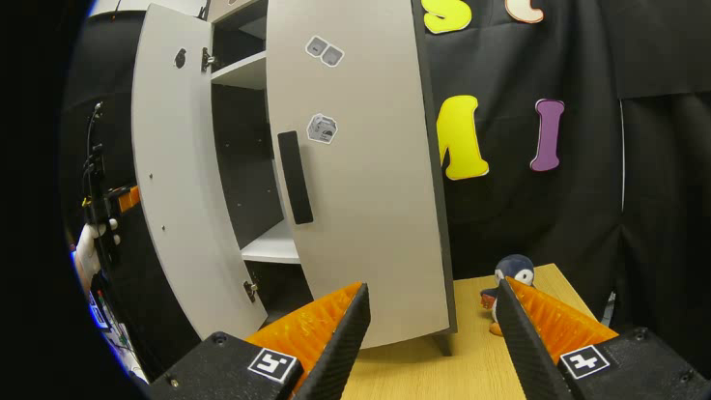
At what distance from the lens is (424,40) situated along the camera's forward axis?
410mm

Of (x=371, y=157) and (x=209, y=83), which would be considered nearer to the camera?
(x=371, y=157)

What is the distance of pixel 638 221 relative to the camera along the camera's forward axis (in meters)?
0.750

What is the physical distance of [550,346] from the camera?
74 millimetres

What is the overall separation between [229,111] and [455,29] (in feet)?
2.664

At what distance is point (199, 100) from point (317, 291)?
21.26 inches

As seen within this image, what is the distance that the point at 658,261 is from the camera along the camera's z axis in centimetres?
61.6

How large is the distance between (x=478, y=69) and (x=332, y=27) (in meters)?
0.677

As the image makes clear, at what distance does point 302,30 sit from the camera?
0.406m

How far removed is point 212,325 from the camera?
0.520 meters

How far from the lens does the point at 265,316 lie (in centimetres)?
71.7

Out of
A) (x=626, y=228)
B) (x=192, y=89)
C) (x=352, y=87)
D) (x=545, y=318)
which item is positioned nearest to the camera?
(x=545, y=318)

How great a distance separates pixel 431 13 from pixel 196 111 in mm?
866

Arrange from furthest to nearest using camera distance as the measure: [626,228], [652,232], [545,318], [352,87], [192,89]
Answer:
[626,228] > [652,232] > [192,89] > [352,87] > [545,318]

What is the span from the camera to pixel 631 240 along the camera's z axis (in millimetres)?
800

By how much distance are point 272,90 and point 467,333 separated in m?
0.759

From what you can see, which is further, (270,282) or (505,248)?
(505,248)

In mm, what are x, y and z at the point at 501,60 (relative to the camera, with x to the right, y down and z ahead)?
(484, -560, 816)

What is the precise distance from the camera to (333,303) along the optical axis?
13.3cm

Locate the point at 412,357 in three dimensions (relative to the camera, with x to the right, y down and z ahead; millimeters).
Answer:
(111, 443, 611)

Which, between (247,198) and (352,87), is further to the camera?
(247,198)

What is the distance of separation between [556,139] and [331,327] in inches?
43.52

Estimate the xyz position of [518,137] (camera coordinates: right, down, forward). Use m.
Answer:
(0.570, -0.253, 0.905)
